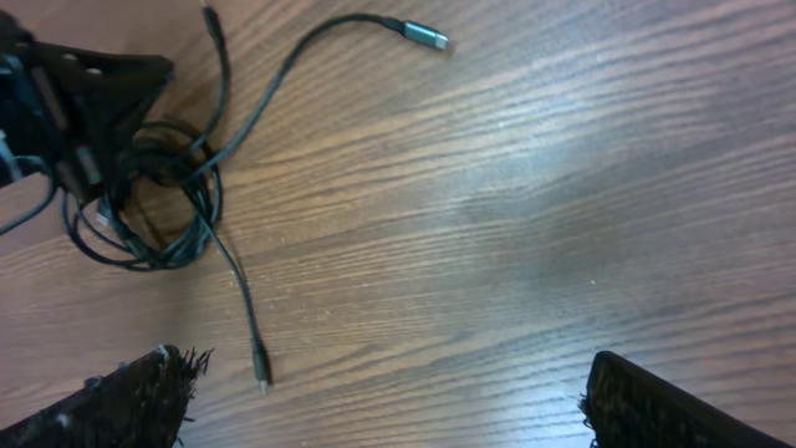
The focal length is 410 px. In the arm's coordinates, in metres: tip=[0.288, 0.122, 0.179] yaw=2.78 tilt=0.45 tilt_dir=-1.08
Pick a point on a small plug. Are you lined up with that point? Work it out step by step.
Small plug: pixel (259, 366)
Spot straight below the gripper: (492, 239)
Gap right in the image ~ -0.197 m
Gap up in the image ~ -0.127 m
Image right, in the arm's axes = (cos(yaw), sin(yaw)) = (cos(2.78), sin(2.78)) = (-0.935, 0.354)
Image up, in the arm's axes = (-sin(yaw), cos(yaw)) = (-0.354, -0.935)
Move = gap right * image right + gap up * image up = -0.197 * (-0.935, 0.354) + (-0.127) * (-0.354, -0.935) = (0.229, 0.049) m
Target = tip + move = (0.288, 0.122) + (0.229, 0.049) = (0.517, 0.171) m
Length of the move = sqrt(0.229**2 + 0.049**2) = 0.234 m
Lined up (within 0.02 m)? 0.234 >= 0.02, so no
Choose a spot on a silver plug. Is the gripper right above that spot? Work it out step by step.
Silver plug: pixel (428, 35)
Spot straight below the gripper: (492, 239)
Gap right in the image ~ -0.045 m
Gap up in the image ~ 0.133 m
Image right, in the arm's axes = (cos(yaw), sin(yaw)) = (cos(2.78), sin(2.78)) = (-0.935, 0.354)
Image up, in the arm's axes = (-sin(yaw), cos(yaw)) = (-0.354, -0.935)
Move = gap right * image right + gap up * image up = -0.045 * (-0.935, 0.354) + 0.133 * (-0.354, -0.935) = (-0.005, -0.140) m
Target = tip + move = (0.288, 0.122) + (-0.005, -0.140) = (0.283, -0.018) m
Length of the move = sqrt((-0.005)**2 + (-0.140)**2) = 0.140 m
Lined up (within 0.02 m)? 0.140 >= 0.02, so no
